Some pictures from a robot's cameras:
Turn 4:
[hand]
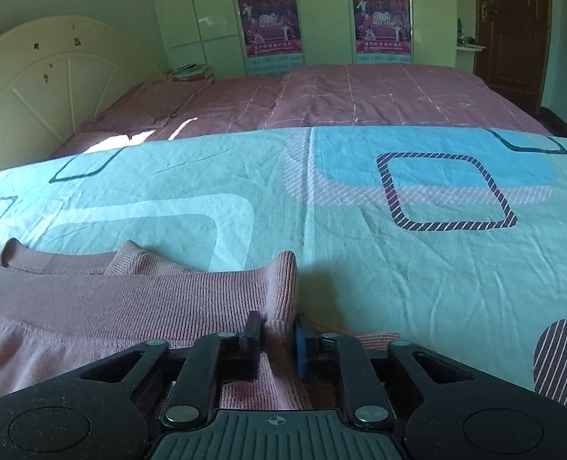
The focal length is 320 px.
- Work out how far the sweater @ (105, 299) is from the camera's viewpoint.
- The camera depth at the sweater @ (105, 299) is 6.3 in.
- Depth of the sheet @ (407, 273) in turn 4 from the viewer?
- The sheet @ (407, 273) in turn 4 lies at roughly 7.2 in from the camera.
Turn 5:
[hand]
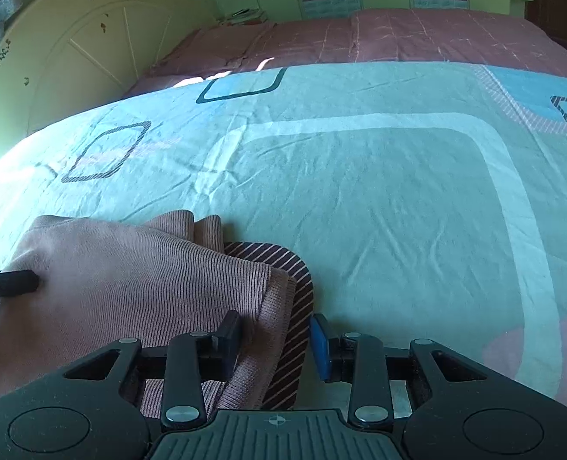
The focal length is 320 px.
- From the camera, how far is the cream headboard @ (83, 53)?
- The camera is separated from the cream headboard @ (83, 53) by 35.3 in.
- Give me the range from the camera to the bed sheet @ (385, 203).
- Seen from the camera, the bed sheet @ (385, 203) lies at a depth of 7.8 in.
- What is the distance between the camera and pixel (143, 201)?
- Judging by eye, pixel (143, 201) is 10.2 in from the camera.
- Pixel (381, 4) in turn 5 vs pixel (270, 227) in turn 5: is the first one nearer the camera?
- no
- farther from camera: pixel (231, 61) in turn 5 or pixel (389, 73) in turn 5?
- Given pixel (231, 61) in turn 5 and pixel (389, 73) in turn 5, the farther one from the lens is pixel (231, 61) in turn 5.
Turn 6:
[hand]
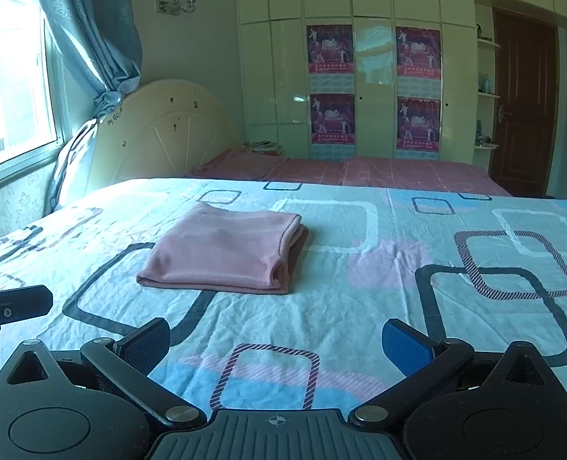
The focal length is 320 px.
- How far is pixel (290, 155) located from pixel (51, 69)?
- A string stretched from pixel (290, 155) to pixel (51, 69) would measure 86.2 in.
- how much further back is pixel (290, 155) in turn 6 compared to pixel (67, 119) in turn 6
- The distance from the camera to pixel (290, 155) in turn 6 minus the distance to pixel (67, 119) in turn 6 comes out to 71.9 in.
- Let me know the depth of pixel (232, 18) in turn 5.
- Looking through the camera, pixel (232, 18) in turn 5 is about 72.4 in away.
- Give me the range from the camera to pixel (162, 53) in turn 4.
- Along the camera's viewing axis, pixel (162, 53) in turn 4 is 77.3 in out.
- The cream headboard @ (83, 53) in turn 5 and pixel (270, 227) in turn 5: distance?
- The straight-line distance between the cream headboard @ (83, 53) in turn 5 and pixel (270, 227) in turn 5 is 47.4 in.
